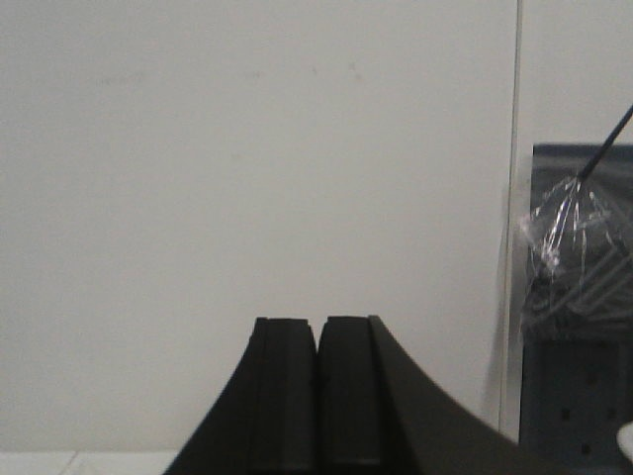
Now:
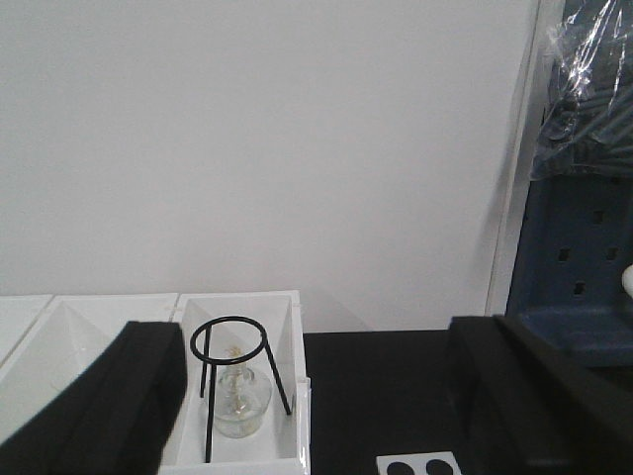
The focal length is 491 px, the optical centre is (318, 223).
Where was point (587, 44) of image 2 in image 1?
[552, 232]
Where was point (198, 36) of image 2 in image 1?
[235, 225]
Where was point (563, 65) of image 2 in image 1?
[535, 248]
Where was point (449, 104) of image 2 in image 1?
[444, 276]
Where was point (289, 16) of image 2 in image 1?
[308, 209]
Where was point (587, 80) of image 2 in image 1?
[557, 261]
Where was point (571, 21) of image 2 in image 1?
[536, 213]
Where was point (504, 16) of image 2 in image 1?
[482, 207]
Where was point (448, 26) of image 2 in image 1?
[437, 215]
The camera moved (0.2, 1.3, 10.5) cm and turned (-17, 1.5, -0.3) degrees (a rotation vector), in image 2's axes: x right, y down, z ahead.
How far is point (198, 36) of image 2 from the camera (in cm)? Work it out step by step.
Same point in image 1: (235, 225)
Lens distortion: small
With the camera's turn undone = (235, 225) rotated by (17, -1.5, 0.3) degrees = (218, 74)
Shift in y = 74 - 36 = 38 px
Pixels from centre = 74 - 223 = -149 px
Depth = (focal length × move down - pixels from centre × move ahead) / shift = (491 × 1.3 - (-149) × 10.5) / 38 = (638.3 - (-1564.5)) / 38 = 2202.8 / 38 = 58.0 cm
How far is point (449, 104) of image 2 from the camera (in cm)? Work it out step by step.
Same point in image 1: (444, 276)
Lens distortion: small
With the camera's turn undone = (444, 276) rotated by (17, -1.5, 0.3) degrees = (432, 130)
Shift in y = 130 - 104 = 26 px
Pixels from centre = 130 - 223 = -93 px
Depth = (focal length × move down - pixels from centre × move ahead) / shift = (491 × 1.3 - (-93) × 10.5) / 26 = (638.3 - (-976.5)) / 26 = 1614.8 / 26 = 62.1 cm
